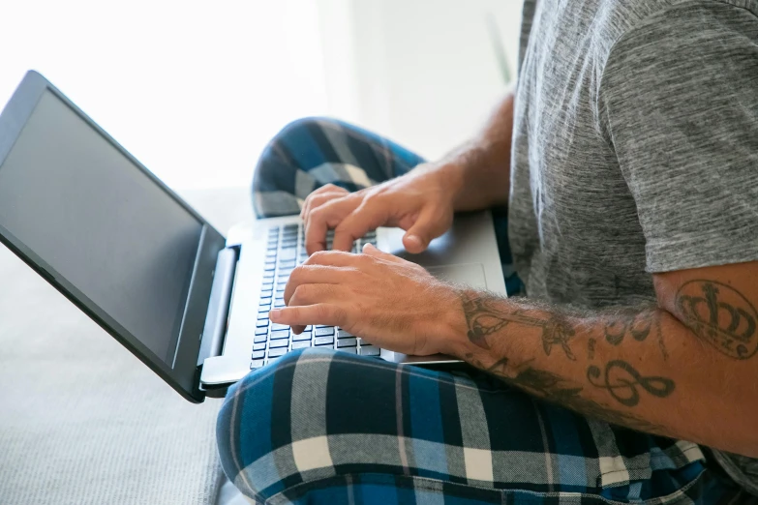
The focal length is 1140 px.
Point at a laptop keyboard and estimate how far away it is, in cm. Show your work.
Position in the image: (273, 297)
Endpoints: (285, 225), (302, 347)
Apparent span = √((302 − 285)² + (347 − 225)²) = 123 px
True span ≈ 14.0 cm
Distance from the camera = focal length × true span ÷ apparent span = 1140 × 14.0 ÷ 123 = 129.8 cm
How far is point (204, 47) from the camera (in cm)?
199.5
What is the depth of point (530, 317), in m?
1.154
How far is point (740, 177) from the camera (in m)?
0.996
